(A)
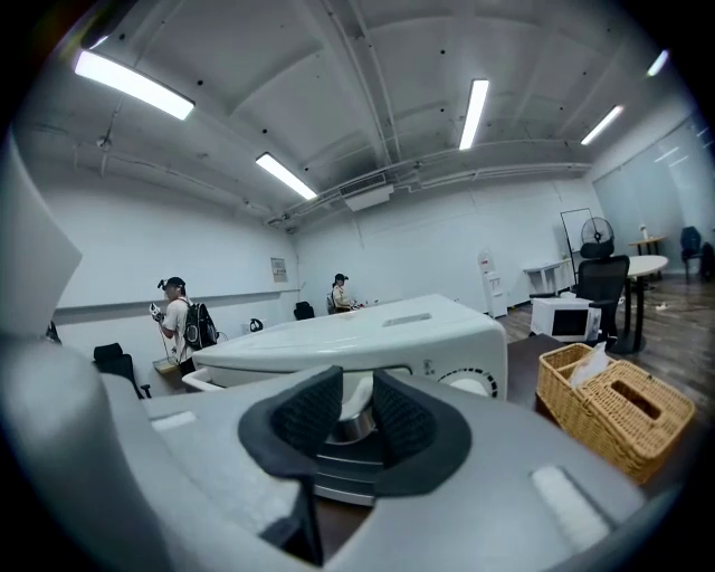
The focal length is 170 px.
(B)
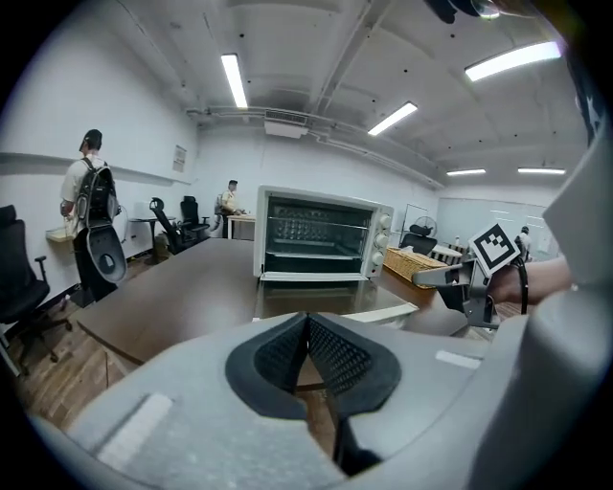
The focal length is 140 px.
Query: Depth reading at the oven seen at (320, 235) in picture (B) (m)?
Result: 0.64 m
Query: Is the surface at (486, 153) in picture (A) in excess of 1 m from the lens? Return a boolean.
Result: true
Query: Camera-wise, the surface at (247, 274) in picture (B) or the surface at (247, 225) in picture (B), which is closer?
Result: the surface at (247, 274) in picture (B)
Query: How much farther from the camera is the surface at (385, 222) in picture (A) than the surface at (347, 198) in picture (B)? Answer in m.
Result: 3.18 m
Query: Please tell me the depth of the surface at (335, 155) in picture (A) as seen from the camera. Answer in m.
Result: 2.53 m
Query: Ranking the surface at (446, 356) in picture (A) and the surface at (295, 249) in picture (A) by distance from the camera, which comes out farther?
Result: the surface at (295, 249) in picture (A)
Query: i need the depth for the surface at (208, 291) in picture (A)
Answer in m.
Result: 2.02 m
